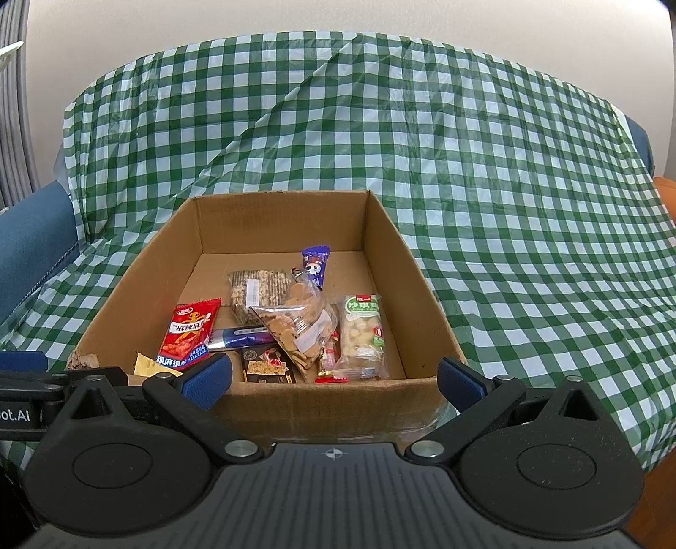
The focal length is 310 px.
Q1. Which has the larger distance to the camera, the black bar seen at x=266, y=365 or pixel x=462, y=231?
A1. Pixel x=462, y=231.

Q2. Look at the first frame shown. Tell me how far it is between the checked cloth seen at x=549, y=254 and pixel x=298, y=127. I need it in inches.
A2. Approximately 24.1 inches.

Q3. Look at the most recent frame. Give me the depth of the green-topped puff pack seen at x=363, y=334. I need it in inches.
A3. Approximately 12.4 inches.

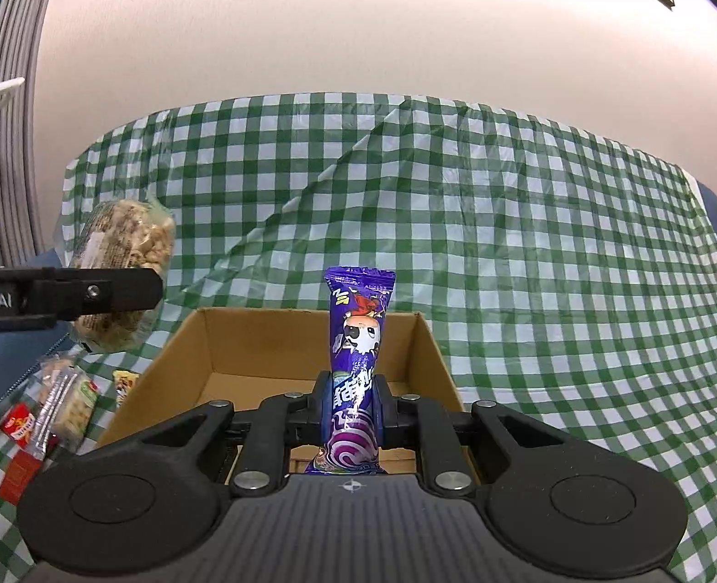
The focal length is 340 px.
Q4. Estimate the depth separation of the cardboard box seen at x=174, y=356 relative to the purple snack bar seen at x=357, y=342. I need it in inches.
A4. Approximately 7.3 inches.

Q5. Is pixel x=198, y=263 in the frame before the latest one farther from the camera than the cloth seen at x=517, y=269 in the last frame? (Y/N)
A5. N.

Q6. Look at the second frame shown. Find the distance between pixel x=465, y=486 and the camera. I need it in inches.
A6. Approximately 2.1 inches.

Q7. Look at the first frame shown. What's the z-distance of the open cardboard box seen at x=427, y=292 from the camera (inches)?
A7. Approximately 10.0 inches.

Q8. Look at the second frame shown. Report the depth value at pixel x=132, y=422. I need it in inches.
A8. Approximately 9.4 inches.

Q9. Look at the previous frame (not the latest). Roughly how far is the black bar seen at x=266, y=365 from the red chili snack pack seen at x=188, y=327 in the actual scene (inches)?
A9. Approximately 4.6 inches.

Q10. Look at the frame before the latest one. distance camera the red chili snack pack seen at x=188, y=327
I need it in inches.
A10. Approximately 13.3 inches.

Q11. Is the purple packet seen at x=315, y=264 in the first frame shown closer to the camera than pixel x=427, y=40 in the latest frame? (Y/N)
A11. Y.

